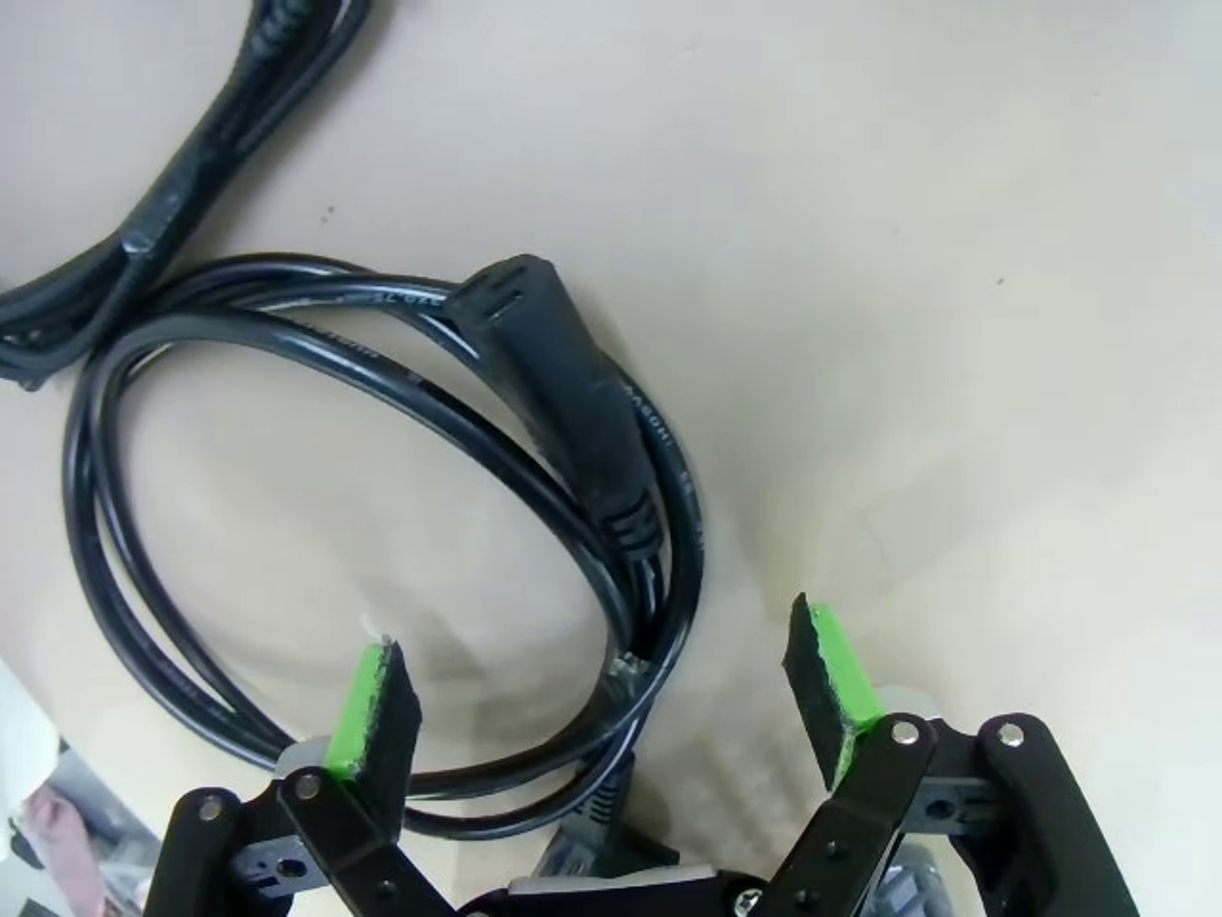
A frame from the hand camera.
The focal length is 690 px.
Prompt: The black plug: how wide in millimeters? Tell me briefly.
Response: 17 mm wide.

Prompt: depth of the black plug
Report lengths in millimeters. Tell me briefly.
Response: 105 mm.

